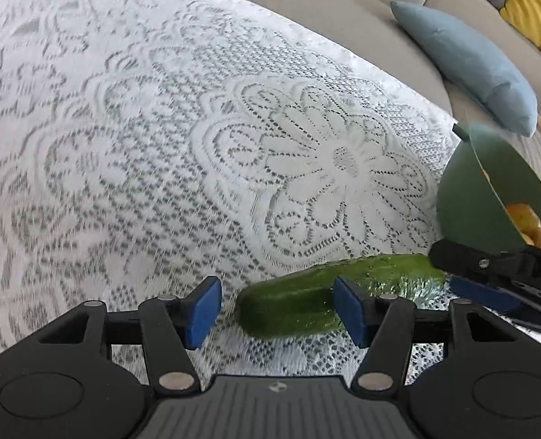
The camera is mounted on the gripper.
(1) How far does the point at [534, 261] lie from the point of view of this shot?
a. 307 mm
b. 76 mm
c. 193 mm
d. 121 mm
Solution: d.
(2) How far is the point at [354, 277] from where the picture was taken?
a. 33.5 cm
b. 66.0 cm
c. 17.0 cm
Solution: c.
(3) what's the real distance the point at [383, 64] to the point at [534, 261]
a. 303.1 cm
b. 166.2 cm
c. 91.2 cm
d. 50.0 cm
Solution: d.
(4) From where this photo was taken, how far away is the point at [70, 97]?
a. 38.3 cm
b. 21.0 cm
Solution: b.
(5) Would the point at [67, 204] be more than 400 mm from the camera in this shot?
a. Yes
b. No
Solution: b.
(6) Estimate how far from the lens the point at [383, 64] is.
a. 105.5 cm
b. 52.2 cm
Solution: b.
